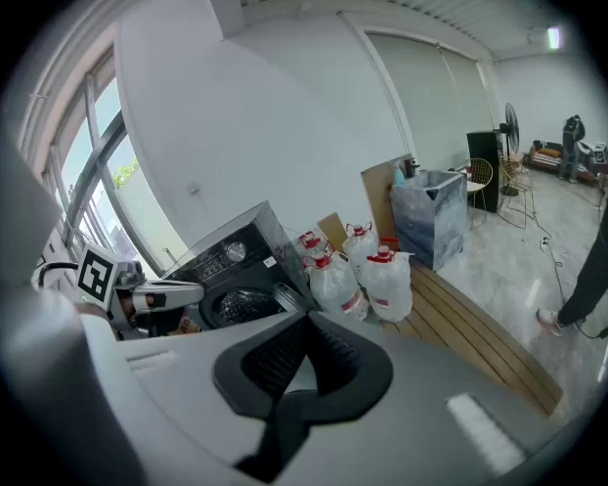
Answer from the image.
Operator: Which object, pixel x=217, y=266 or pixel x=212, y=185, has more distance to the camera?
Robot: pixel x=212, y=185
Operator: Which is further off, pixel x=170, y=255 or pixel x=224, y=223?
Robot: pixel x=224, y=223
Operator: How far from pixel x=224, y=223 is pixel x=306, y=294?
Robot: 0.928 m
